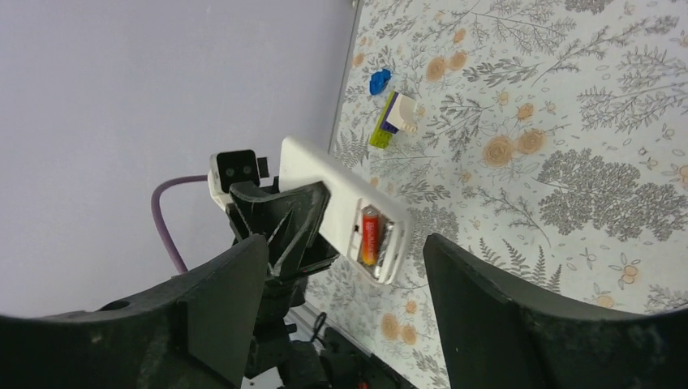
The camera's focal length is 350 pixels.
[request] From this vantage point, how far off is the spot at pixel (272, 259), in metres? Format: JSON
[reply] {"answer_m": 0.270}
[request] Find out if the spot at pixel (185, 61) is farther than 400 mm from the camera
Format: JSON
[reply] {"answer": true}
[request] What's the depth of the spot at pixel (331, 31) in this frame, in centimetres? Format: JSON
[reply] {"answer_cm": 80.4}
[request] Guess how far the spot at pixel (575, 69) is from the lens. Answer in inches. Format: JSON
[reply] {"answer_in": 14.7}
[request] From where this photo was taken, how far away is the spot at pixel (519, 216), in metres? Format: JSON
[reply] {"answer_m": 0.402}
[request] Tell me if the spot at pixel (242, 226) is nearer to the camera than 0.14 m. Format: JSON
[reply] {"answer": false}
